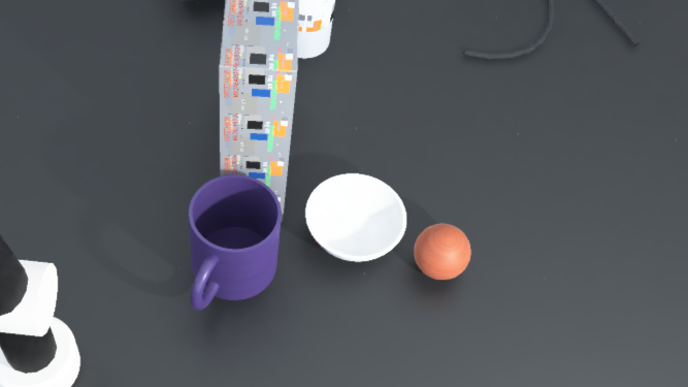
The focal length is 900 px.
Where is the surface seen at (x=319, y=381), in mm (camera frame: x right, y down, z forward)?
(-21, 162, 773)

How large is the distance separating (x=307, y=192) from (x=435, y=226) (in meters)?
0.138

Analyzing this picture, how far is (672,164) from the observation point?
95.3 cm

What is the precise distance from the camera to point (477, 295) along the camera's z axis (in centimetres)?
83.8

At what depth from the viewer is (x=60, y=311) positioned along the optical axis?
0.782m

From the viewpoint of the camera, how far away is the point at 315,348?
31.09 inches

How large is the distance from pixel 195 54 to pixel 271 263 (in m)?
0.293

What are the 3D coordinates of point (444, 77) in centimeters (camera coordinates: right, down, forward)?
(10.9, -12.6, 98.8)

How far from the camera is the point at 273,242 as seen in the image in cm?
76.2

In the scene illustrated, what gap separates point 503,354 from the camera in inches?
31.77

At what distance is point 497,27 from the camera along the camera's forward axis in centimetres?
104.1

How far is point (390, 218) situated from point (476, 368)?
0.162m

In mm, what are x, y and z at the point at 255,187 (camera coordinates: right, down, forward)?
(-78, -5, 786)

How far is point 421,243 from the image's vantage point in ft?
2.680

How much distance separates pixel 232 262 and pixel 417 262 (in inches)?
6.98

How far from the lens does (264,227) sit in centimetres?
82.6
